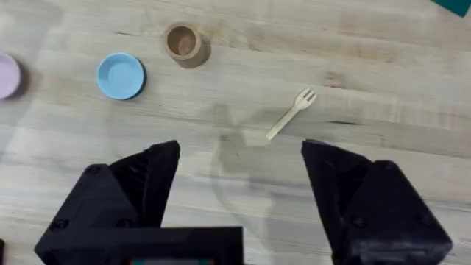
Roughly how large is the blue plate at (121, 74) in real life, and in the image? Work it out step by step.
Real size ≈ 8.0 cm
Opposite edges: (97, 76), (144, 76)
Size in pixels = 144 - 97 = 47 px
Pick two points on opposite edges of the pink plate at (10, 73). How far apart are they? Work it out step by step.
Real size ≈ 6.4 cm
Opposite edges: (10, 57), (10, 95)
Size in pixels = 95 - 57 = 38 px
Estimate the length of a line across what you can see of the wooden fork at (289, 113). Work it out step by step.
Real size ≈ 11.0 cm
Opposite edges: (266, 137), (312, 91)
Size in pixels = √((312 - 266)² + (137 - 91)²) = 65 px
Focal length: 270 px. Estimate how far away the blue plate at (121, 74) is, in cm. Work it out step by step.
Distance from the camera = focal length × real size / size in pixels = 270 × 8.0 / 47 = 46.0 cm
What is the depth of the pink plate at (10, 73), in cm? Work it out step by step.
Distance from the camera = focal length × real size / size in pixels = 270 × 6.4 / 38 = 45.5 cm
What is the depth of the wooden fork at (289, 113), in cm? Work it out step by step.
Distance from the camera = focal length × real size / size in pixels = 270 × 11.0 / 65 = 45.7 cm
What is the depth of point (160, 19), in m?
0.459
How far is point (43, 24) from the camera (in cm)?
45.9
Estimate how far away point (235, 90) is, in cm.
46.1
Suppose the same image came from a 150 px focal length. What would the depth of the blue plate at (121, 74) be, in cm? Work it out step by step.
Distance from the camera = focal length × real size / size in pixels = 150 × 8.0 / 47 = 25.5 cm
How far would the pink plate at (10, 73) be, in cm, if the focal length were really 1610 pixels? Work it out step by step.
Distance from the camera = focal length × real size / size in pixels = 1610 × 6.4 / 38 = 271.2 cm
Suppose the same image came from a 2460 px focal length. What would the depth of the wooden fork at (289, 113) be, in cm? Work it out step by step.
Distance from the camera = focal length × real size / size in pixels = 2460 × 11.0 / 65 = 416.3 cm
